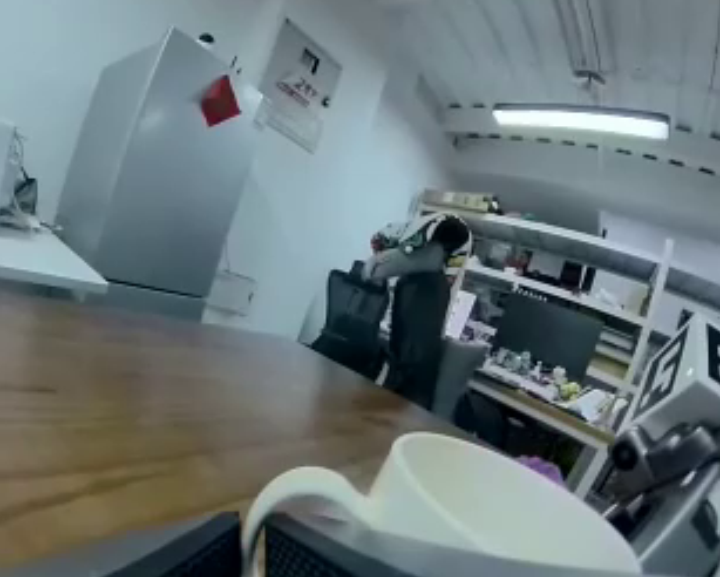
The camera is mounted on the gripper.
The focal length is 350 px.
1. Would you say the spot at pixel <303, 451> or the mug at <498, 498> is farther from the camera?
The spot at pixel <303, 451> is further away.
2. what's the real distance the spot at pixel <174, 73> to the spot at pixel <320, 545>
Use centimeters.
131.3 cm
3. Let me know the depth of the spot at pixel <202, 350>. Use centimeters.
About 43.7 cm.
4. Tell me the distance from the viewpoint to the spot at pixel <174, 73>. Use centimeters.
Approximately 97.4 cm.
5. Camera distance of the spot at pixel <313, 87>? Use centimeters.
About 198.0 cm.
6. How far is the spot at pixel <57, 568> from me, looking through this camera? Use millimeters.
Roughly 42 mm.
